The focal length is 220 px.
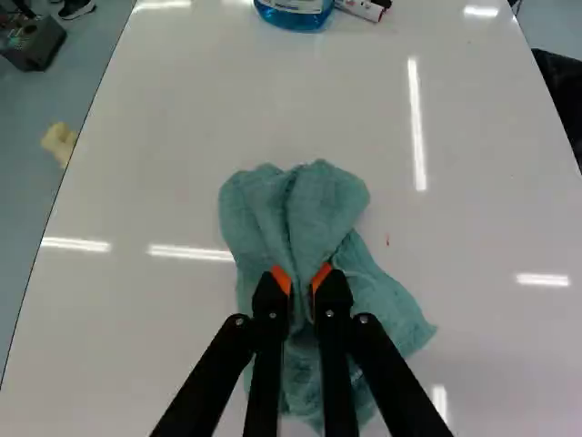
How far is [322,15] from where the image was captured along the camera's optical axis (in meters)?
0.293

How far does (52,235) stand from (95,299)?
0.305 feet

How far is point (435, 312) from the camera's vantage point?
201mm

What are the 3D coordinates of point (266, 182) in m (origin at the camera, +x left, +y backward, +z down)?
(0.030, -0.203, -0.042)

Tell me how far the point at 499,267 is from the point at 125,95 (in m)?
0.477

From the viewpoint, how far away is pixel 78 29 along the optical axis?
1.436m

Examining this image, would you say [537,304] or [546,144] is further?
[546,144]

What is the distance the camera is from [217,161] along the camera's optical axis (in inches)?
9.72

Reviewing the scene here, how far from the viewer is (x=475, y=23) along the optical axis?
0.315 meters

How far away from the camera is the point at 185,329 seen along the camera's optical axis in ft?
0.646

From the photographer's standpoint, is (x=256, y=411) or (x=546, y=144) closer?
(x=256, y=411)

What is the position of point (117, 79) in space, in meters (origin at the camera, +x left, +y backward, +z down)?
(0.244, -0.284, -0.198)

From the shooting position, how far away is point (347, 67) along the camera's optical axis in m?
0.288

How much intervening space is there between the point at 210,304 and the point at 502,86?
443mm

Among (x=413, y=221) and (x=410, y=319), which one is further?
(x=413, y=221)

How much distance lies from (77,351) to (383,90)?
43.4cm

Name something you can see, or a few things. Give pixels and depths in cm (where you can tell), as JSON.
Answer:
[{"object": "marker pen", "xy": [361, 8]}, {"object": "green towel", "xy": [387, 301], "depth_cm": 19.5}]

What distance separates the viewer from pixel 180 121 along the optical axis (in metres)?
0.263
